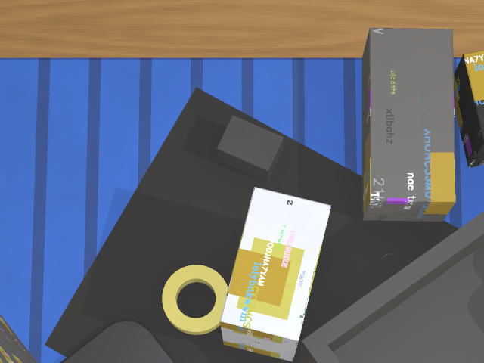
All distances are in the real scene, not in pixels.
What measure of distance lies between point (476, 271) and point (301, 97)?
20.5 cm

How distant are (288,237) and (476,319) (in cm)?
21.9

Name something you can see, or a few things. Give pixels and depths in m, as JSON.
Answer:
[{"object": "box", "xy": [274, 274], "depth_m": 1.032}]

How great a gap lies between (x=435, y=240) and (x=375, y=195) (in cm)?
9.9

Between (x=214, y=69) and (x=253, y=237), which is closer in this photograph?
(x=253, y=237)

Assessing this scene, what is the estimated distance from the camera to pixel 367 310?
1058mm

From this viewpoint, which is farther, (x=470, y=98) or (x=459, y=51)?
(x=459, y=51)

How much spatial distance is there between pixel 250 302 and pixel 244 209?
0.181m

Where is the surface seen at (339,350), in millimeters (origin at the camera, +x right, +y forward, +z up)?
(78, 1168, -136)

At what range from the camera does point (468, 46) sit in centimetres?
212.1

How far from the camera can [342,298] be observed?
1180 mm

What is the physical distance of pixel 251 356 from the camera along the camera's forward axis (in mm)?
1171

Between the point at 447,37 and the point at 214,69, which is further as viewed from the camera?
the point at 214,69

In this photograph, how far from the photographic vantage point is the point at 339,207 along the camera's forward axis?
47.13 inches

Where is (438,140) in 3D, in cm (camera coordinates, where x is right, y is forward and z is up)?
(15.2, 112.7, 3.2)

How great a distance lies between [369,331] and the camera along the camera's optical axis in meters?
1.171

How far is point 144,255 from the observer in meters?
1.189

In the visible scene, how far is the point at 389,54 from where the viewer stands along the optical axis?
1.143m
